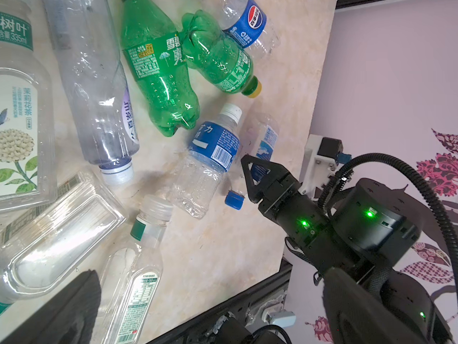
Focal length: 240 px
forward distance from the jaw tips along the gripper's pointing direction to the soda bottle @ (213, 53) ... 24.8 centimeters
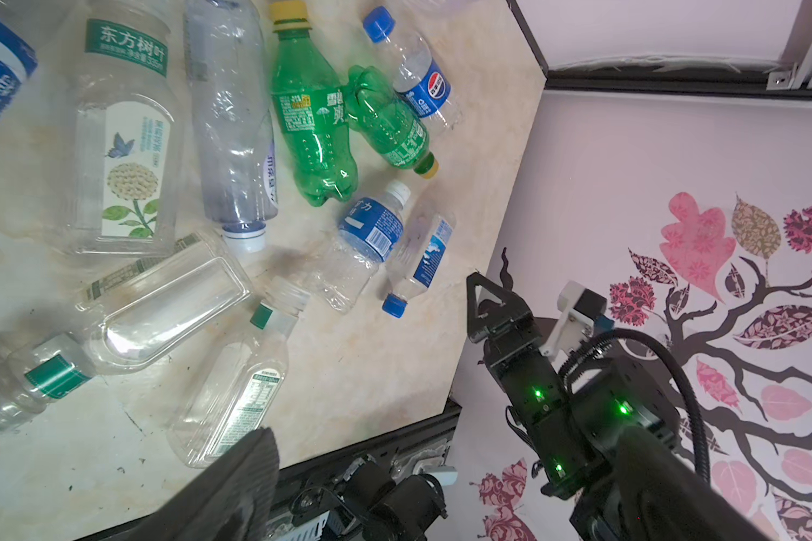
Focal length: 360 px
forward distance from the jaw tips along the gripper's pointing direction to the soda bottle @ (306, 82) ... 27.0 centimeters
